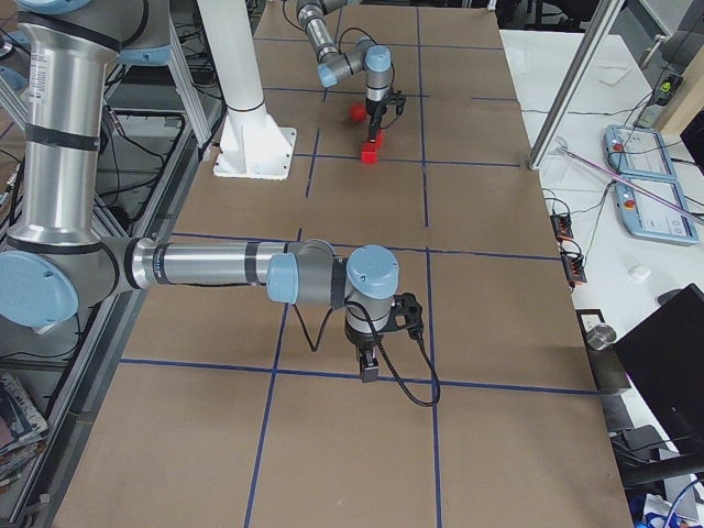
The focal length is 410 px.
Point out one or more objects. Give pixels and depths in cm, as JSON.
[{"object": "aluminium profile post", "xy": [603, 17], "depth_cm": 101.9}, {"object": "metal cup", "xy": [598, 338], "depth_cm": 108.5}, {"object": "black power strip orange", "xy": [561, 223], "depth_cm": 138.7}, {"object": "black monitor", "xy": [661, 356], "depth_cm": 86.1}]
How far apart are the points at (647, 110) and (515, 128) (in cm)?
62.5
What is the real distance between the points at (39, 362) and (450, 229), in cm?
184.4
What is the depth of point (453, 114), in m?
1.62
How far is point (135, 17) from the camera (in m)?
0.60
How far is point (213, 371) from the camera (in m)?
1.02
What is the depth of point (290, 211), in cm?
132.6
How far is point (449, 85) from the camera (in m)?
1.74
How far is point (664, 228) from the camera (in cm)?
140.8
